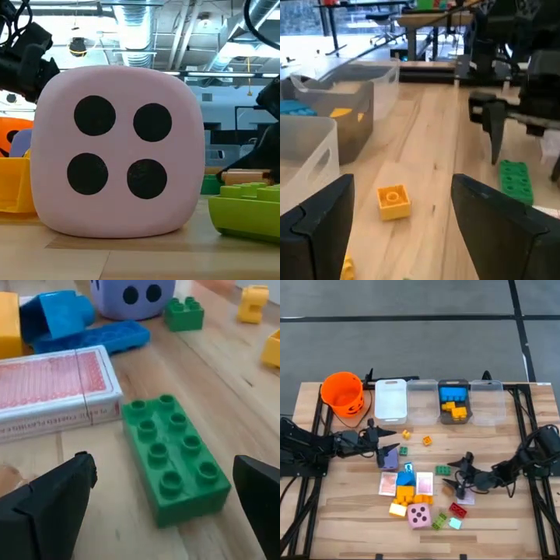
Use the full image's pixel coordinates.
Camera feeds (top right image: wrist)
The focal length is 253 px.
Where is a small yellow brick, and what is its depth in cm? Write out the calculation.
Location: (394, 201)
Opposite edges: (391, 186), (396, 218)
Size in the image = √((396 - 391)² + (218 - 186)²) = 32 px
Real size ≈ 3.7 cm
Depth = focal length · real size / size in the image = 253 · 3.7 / 32 = 29.3 cm
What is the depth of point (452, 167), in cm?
34.4
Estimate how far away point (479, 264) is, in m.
0.084
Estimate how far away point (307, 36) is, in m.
4.671
